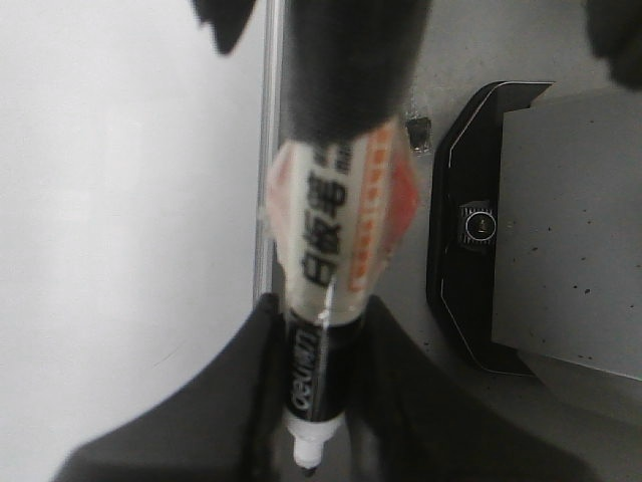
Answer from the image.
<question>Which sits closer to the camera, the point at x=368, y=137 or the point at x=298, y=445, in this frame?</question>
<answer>The point at x=368, y=137 is the nearer one.</answer>
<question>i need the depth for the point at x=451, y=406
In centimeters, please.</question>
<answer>I'd estimate 7.6 centimetres.</answer>
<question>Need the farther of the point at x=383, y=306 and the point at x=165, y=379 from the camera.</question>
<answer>The point at x=165, y=379 is deeper.</answer>
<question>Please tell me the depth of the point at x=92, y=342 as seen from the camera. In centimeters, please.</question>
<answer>It's 27.1 centimetres away.</answer>
